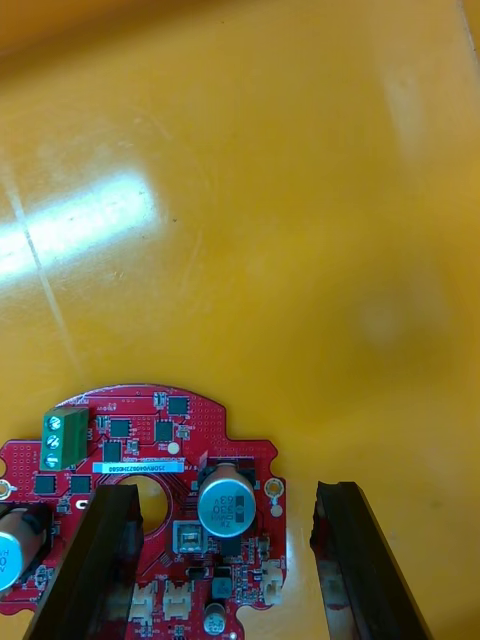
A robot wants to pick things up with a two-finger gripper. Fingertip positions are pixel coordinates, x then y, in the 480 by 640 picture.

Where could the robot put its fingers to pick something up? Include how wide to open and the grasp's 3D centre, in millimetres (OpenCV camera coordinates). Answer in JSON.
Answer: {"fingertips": [[162, 494], [287, 484]], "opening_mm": 38, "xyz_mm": [-2, 54, 118]}

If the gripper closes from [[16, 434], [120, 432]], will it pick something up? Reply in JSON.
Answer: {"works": true}

